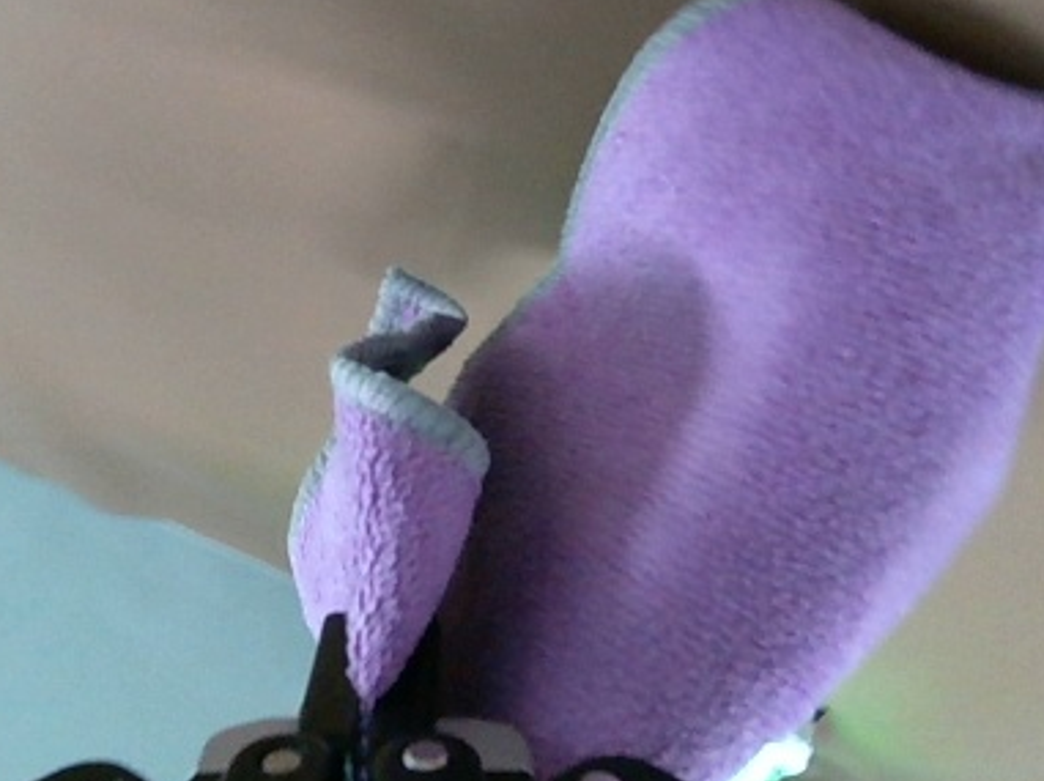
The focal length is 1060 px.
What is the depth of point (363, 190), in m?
0.288
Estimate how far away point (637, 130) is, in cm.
17.8
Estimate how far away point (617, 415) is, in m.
0.162
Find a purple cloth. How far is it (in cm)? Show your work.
Pixel: (741, 423)
Edge pixels: (574, 199), (933, 580)
Size in pixels = sqrt((933 - 574)^2 + (580 - 199)^2) = 523 px
Actual size ≈ 8.2 cm
Depth = focal length * actual size / size in pixels = 1060 * 8.2 / 523 = 16.6 cm
